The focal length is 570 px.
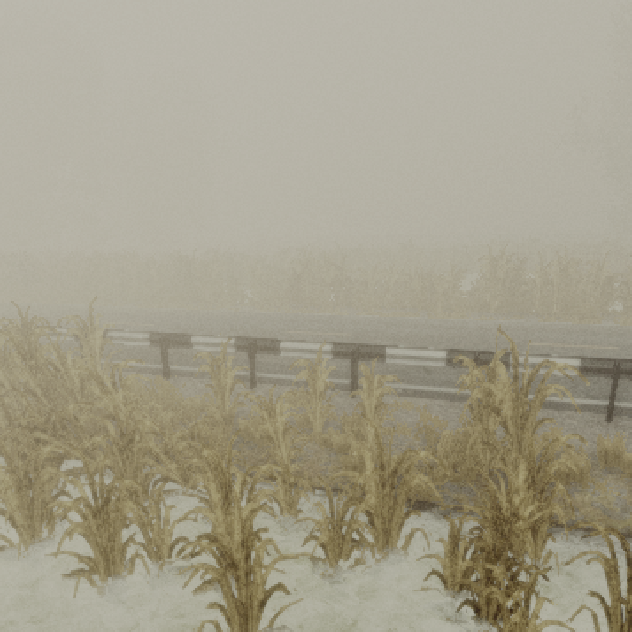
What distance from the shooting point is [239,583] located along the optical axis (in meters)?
4.33

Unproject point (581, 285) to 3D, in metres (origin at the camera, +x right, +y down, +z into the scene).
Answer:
(8.57, -0.80, 19.26)

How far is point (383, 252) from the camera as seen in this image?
3459 cm

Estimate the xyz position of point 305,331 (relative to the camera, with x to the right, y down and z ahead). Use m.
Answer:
(-0.30, 0.51, 14.82)

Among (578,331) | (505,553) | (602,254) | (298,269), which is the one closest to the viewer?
(505,553)

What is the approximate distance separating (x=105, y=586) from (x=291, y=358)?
746 centimetres

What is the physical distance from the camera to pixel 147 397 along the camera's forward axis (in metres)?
8.90

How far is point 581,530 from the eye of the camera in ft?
19.9

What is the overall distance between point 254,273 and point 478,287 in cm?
817

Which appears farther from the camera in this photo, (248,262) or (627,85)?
(627,85)

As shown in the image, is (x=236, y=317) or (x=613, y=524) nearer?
(x=613, y=524)

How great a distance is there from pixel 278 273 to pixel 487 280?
9493mm

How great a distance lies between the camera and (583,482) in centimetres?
670

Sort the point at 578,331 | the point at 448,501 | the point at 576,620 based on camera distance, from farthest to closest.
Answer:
the point at 578,331
the point at 448,501
the point at 576,620

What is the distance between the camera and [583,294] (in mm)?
19378

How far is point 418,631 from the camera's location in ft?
17.1

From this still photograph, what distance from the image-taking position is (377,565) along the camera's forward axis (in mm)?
5611
